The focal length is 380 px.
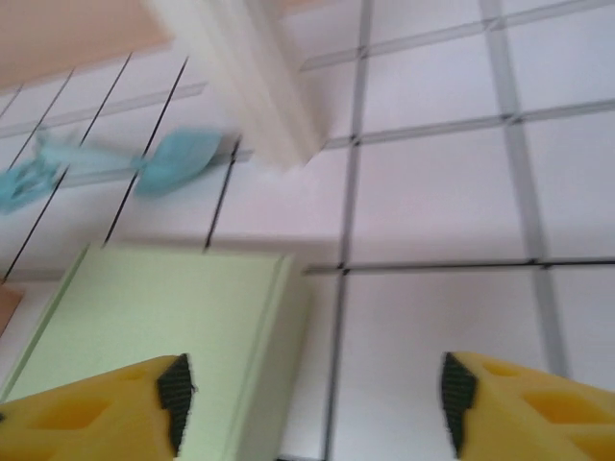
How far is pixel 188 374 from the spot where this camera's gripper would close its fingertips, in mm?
32

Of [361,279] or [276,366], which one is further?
[361,279]

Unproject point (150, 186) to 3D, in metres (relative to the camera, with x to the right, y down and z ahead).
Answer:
(-0.129, -0.039, 0.312)

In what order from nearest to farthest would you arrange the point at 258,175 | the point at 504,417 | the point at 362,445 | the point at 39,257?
the point at 504,417, the point at 362,445, the point at 258,175, the point at 39,257

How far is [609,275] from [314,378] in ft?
0.48

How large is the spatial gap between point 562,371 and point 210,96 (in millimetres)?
341

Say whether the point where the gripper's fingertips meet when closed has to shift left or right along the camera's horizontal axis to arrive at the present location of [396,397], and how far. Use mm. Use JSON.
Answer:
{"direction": "right", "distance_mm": 40}

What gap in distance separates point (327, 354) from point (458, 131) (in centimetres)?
16.2

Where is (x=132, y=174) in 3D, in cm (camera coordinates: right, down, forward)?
(-15.6, -5.4, 33.7)

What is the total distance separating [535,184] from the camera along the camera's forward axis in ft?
0.68

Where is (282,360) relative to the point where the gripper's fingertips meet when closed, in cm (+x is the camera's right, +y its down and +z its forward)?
(-1.4, 2.8, 9.4)

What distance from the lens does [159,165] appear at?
12.53 inches

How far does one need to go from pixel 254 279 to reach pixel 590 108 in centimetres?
21.7

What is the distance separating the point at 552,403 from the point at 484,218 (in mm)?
152

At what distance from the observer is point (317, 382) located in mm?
192

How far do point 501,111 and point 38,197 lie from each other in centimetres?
41.1

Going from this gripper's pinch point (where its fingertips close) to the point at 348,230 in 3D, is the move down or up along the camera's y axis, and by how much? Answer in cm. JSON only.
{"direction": "up", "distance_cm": 3.7}

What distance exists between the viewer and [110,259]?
23.5 cm

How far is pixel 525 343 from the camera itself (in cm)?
17.0

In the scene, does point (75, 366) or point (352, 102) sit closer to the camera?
point (75, 366)

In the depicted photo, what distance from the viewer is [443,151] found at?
23.9 cm

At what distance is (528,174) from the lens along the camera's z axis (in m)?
0.21

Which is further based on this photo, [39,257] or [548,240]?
[39,257]

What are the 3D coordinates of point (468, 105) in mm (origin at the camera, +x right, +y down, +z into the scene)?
(107, -86, 251)

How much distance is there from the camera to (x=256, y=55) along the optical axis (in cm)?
20.0

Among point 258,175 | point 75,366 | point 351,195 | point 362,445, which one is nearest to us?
point 362,445

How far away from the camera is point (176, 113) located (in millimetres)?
365
